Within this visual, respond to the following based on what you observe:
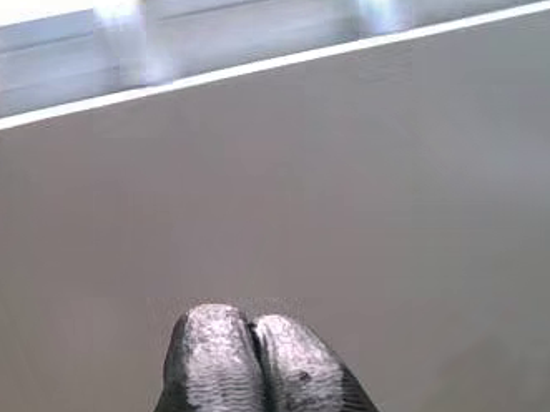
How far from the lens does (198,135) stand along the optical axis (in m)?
0.416

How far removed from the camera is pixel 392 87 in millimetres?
468

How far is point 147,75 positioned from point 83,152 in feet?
0.360

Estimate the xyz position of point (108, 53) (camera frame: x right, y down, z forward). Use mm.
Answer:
(-116, -105, 468)

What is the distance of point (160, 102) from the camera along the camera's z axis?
0.405 metres

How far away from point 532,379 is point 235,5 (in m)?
0.374

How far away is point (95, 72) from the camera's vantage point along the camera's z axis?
1.518 feet

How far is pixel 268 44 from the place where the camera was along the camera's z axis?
51.2cm

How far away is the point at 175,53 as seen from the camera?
48.7cm

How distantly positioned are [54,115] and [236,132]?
0.112 m

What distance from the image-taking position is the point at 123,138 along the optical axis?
396 millimetres

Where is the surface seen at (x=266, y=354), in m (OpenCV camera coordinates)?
(-0.001, 0.018, 0.079)

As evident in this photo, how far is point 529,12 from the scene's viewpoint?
50.8 centimetres

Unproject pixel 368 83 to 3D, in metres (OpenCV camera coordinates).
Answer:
(0.060, -0.079, 0.460)

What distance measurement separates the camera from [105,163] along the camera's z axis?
0.392m
